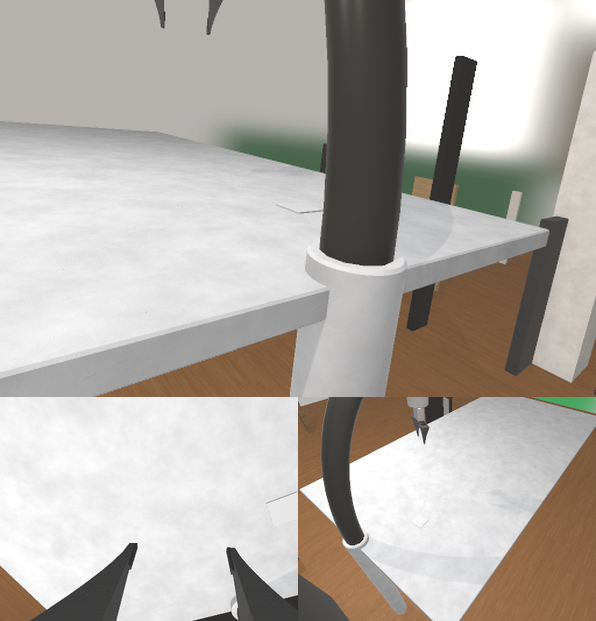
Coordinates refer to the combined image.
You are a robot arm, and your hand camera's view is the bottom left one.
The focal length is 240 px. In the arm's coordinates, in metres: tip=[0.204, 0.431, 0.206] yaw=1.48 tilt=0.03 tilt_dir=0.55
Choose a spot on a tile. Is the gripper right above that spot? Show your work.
Tile: at (284, 509)
Going straight down, the gripper lands at: (183, 447)
Error right in the picture ≈ 0.181 m
Error up in the picture ≈ -0.101 m
Picture right, in the arm's axes = (cos(yaw), sin(yaw)) = (cos(1.48), sin(1.48)) = (0.091, 0.996)
Picture up, in the arm's axes = (-sin(yaw), cos(yaw)) = (-0.996, 0.091)
Move = error right · picture right + error up · picture up = 0.181 · (0.091, 0.996) + (-0.101) · (-0.996, 0.091) = (0.117, 0.171) m
Target = tip + move = (0.204, 0.431) + (0.117, 0.171) = (0.321, 0.602) m
Length of the move = √(0.117² + 0.171²) = 0.207 m
Lined up (within 0.02 m)? 0.207 ≥ 0.02, so no
